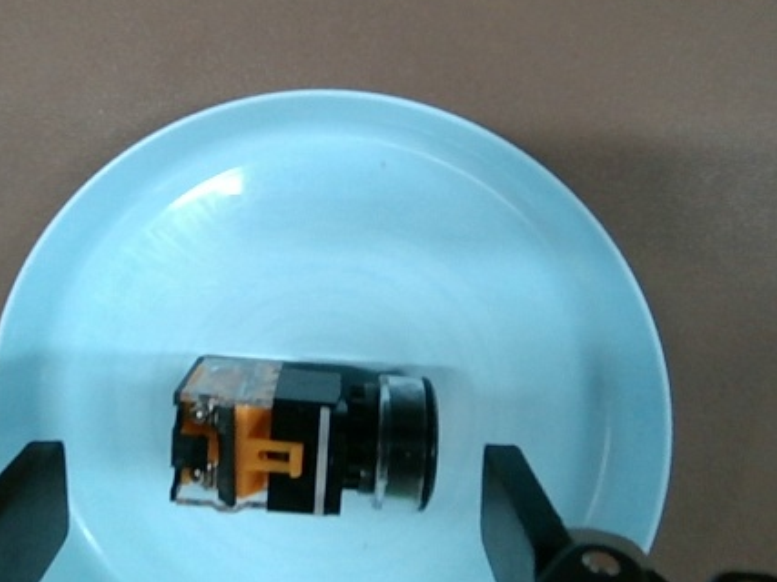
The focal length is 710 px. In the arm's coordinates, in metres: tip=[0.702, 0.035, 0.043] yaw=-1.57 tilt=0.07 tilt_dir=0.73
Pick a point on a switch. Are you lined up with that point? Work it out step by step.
Switch: pixel (299, 439)
Spot straight below the gripper: (279, 464)
Error right in the picture ~ 0.005 m
Error up in the picture ~ 0.007 m
Picture right, in the arm's axes = (cos(yaw), sin(yaw)) = (cos(-1.57), sin(-1.57)) = (0.001, -1.000)
Picture up, in the arm's axes = (-sin(yaw), cos(yaw)) = (1.000, 0.001)
Move = error right * picture right + error up * picture up = 0.005 * (0.001, -1.000) + 0.007 * (1.000, 0.001) = (0.007, -0.005) m
Target = tip + move = (0.702, 0.035) + (0.007, -0.005) = (0.709, 0.030) m
Distance to move = sqrt(0.007**2 + (-0.005)**2) = 0.009 m
Lined up (within 0.02 m)? 0.009 < 0.02, so yes
